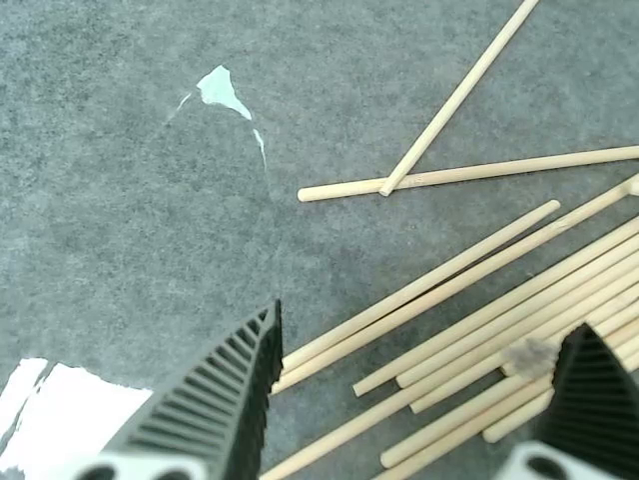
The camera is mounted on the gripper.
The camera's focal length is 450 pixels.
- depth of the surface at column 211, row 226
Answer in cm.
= 17.0
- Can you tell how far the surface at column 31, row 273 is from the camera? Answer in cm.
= 16.6
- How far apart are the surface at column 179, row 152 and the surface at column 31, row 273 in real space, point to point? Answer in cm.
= 6.9
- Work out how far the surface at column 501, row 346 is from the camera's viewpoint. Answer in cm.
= 17.8
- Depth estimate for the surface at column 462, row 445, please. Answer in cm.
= 17.3
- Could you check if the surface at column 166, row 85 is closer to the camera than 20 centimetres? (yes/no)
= yes
